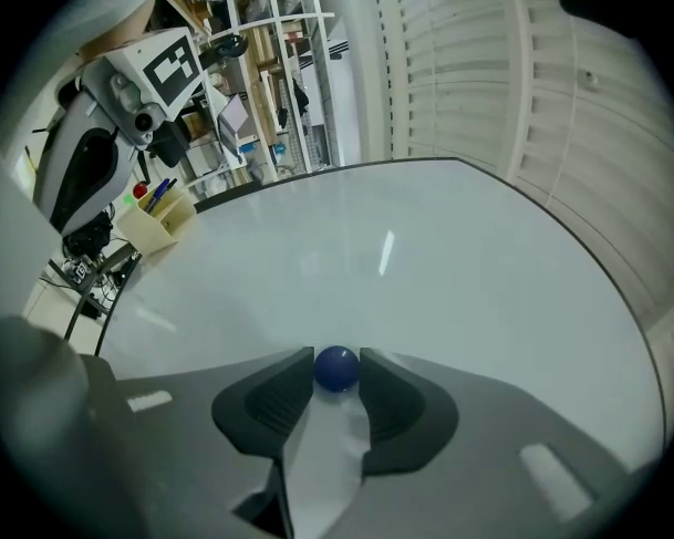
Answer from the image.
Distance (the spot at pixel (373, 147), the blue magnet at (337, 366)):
299.7 cm
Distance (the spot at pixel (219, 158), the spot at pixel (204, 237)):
208.0 cm
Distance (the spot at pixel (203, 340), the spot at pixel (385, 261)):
20.0 cm
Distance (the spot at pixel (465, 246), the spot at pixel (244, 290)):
26.4 cm
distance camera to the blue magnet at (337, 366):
9.6 cm
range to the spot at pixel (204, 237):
23.9 cm
